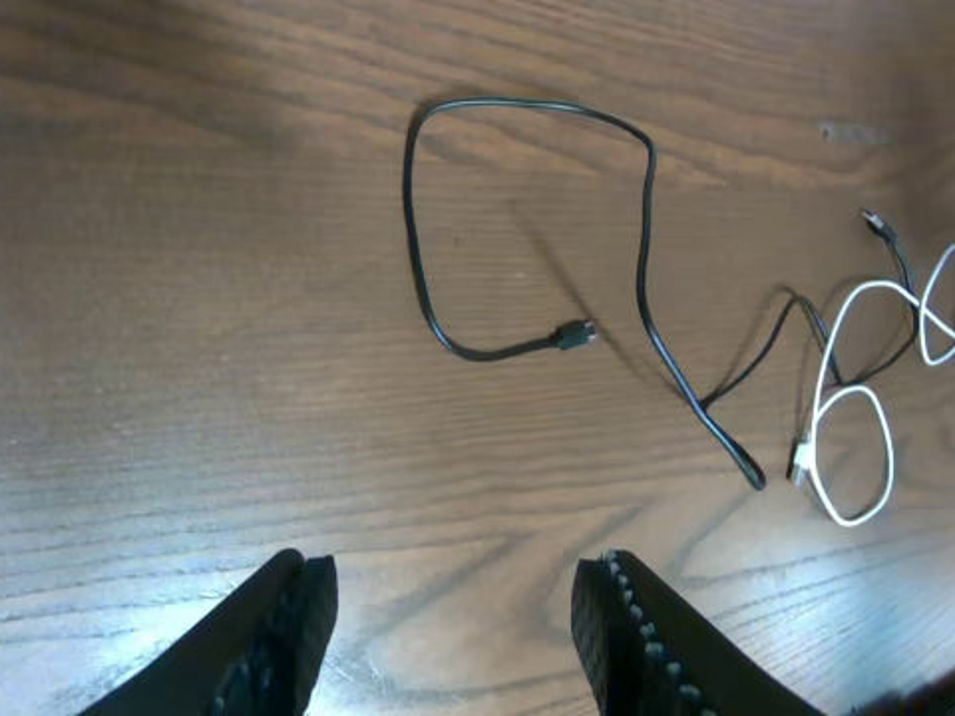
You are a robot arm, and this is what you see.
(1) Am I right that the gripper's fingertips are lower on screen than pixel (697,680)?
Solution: No.
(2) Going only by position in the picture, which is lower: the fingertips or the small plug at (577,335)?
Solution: The fingertips.
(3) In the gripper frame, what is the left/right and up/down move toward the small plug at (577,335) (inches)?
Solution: 2.5 in right, 2.5 in down.
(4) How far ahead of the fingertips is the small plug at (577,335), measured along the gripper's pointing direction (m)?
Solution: ~0.234 m.
